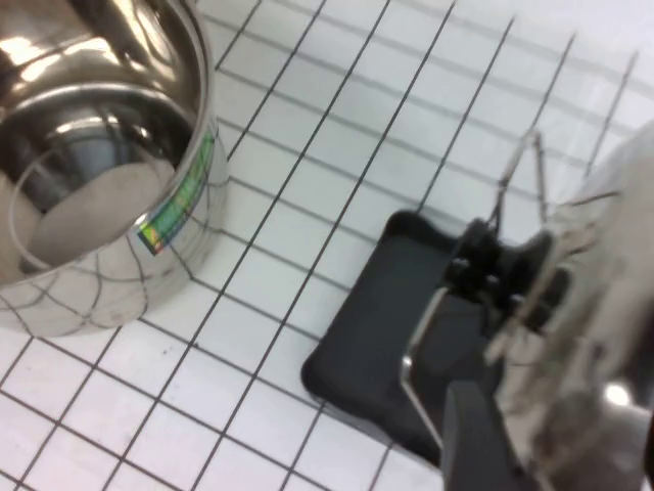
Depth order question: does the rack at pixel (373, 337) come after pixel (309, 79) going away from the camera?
No.
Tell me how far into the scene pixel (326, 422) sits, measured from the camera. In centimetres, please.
39.2 cm.
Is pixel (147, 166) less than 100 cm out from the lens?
Yes.
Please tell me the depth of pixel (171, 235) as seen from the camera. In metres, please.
0.349 m.
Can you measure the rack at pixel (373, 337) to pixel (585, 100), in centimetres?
24.2 cm.
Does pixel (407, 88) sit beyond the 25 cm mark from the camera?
Yes.
